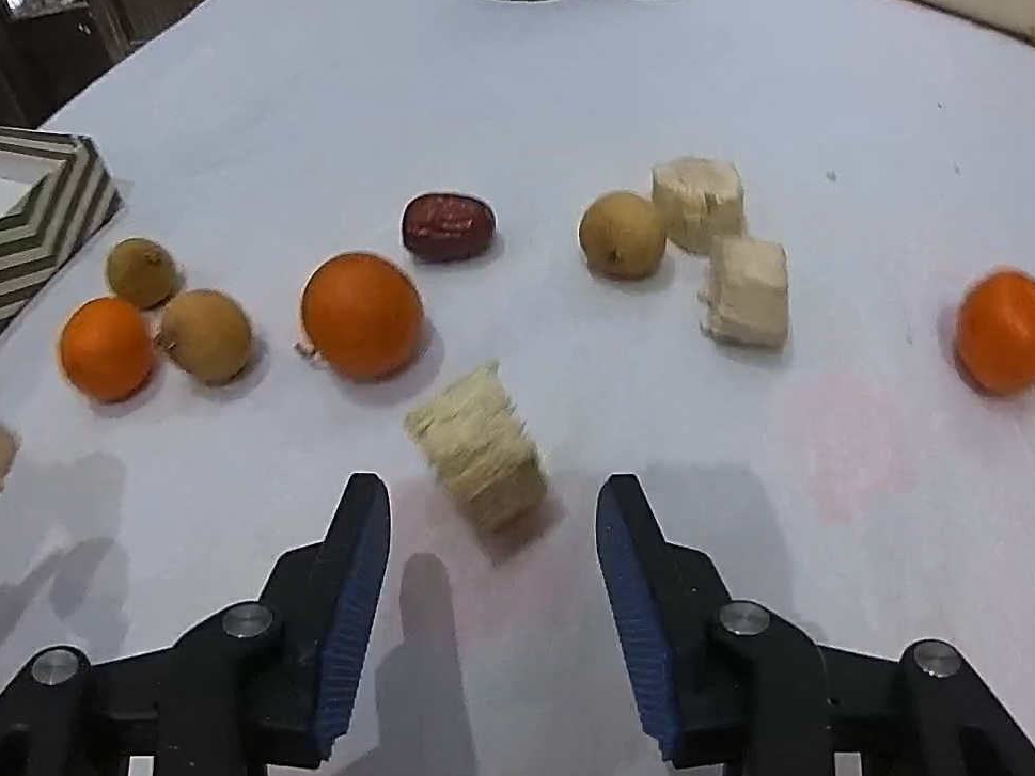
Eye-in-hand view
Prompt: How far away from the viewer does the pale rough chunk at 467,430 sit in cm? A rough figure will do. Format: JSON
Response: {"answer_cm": 12}

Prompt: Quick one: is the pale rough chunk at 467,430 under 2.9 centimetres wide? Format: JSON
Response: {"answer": true}

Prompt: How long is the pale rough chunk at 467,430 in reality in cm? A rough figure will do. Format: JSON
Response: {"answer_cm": 3}

